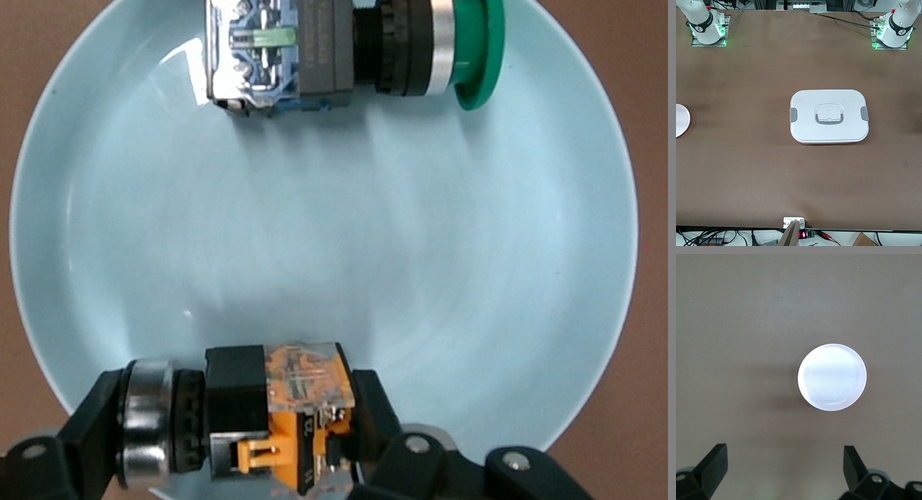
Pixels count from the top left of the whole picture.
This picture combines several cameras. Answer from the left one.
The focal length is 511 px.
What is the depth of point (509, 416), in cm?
16.3
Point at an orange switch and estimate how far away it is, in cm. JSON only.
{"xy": [302, 383], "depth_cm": 13.2}
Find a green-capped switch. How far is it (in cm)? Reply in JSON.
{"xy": [336, 36], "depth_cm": 13.5}
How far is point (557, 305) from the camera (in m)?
0.162
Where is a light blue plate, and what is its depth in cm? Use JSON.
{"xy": [375, 247], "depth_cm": 16.7}
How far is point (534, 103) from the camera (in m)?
0.156
